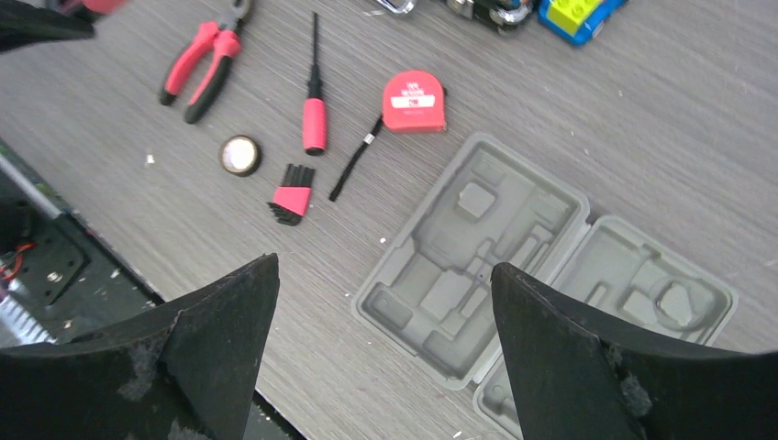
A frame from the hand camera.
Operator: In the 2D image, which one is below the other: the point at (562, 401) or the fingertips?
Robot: The point at (562, 401)
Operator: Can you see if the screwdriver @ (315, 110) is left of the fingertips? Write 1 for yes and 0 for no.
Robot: 1
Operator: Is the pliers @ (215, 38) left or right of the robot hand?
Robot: Left
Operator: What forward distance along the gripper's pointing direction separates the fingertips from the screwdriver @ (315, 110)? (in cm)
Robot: About 25.1 cm
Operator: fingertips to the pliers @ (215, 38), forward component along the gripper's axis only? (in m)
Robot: About 0.342 m
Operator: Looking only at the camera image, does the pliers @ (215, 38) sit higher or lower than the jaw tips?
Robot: Higher
